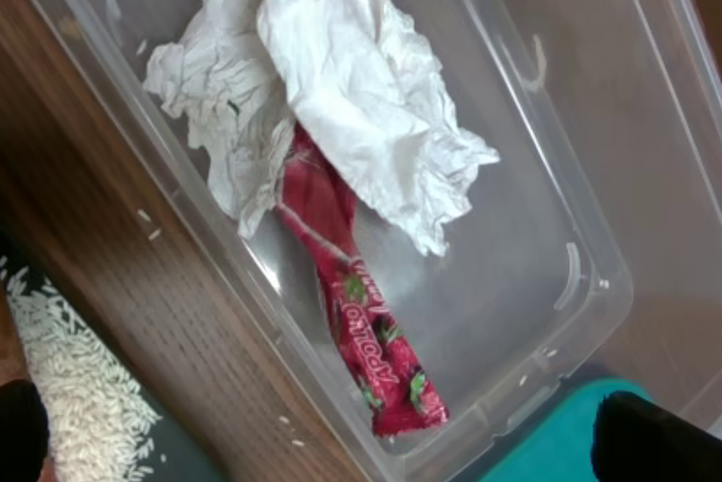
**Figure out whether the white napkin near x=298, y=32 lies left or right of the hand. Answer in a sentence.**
For alignment with the white napkin, the direction of travel is left.

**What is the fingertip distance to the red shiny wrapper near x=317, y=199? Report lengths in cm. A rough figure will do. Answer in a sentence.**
Right now, the red shiny wrapper is 15 cm from the gripper tips.

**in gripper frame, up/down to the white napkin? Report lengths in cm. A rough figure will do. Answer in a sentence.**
In the gripper frame, the vertical correction needed to align with the white napkin is 4 cm up.

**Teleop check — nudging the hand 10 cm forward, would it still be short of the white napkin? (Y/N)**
Y

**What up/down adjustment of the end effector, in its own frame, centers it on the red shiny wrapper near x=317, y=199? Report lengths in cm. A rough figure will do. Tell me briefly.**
It's 3 cm down in the gripper's frame.

